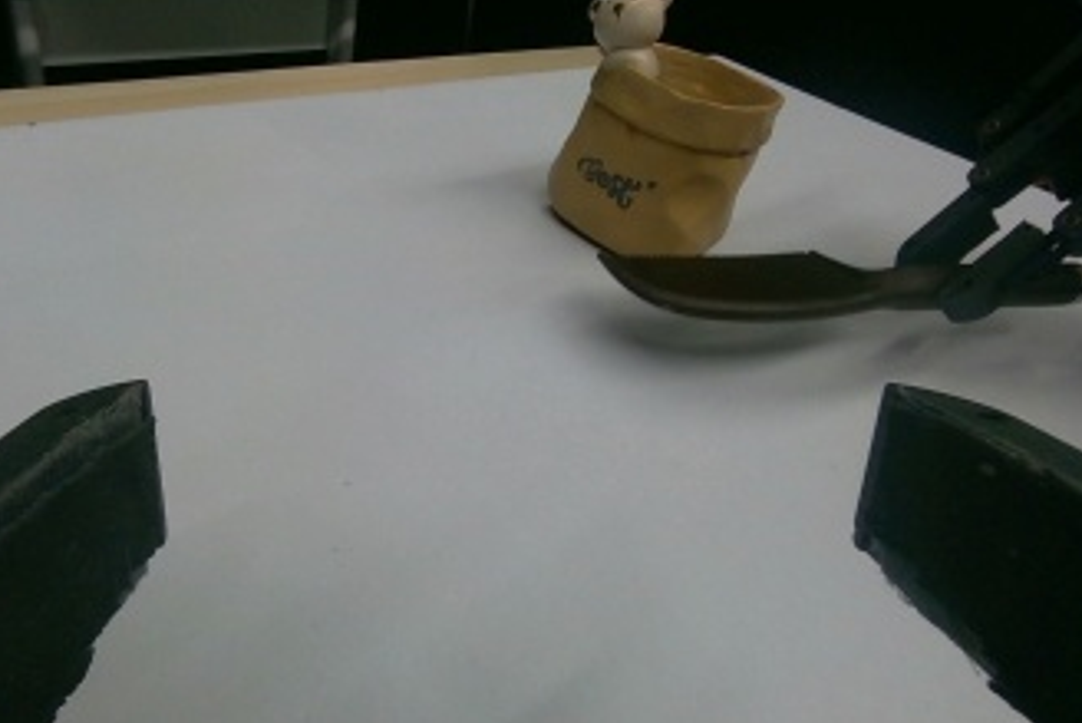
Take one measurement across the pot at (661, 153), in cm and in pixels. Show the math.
Real span ~ 7.5 cm
Edges: (586, 104), (763, 146)
Apparent span = sqrt((763 - 586)**2 + (146 - 104)**2) = 182 px
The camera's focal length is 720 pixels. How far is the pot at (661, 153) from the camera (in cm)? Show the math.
Distance = focal length * real span / apparent span = 720 * 7.5 / 182 = 29.7 cm
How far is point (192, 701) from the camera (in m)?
0.15
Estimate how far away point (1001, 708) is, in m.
0.18
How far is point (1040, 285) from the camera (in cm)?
27.4
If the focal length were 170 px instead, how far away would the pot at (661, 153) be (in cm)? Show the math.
Distance = focal length * real span / apparent span = 170 * 7.5 / 182 = 7.0 cm
